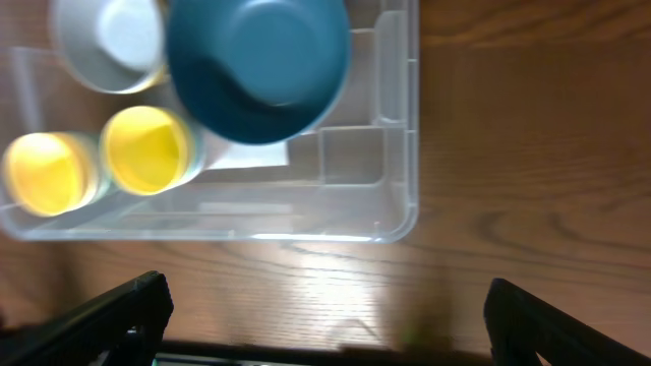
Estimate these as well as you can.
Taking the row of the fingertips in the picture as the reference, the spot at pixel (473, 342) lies below it.
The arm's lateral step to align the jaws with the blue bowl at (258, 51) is 3 inches left.
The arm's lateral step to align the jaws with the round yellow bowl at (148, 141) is 6 inches left.
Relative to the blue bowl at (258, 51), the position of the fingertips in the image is lower.
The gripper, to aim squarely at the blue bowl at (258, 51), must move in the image up.
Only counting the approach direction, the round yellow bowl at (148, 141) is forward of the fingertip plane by 8 inches.
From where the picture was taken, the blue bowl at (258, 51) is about 14 inches away.
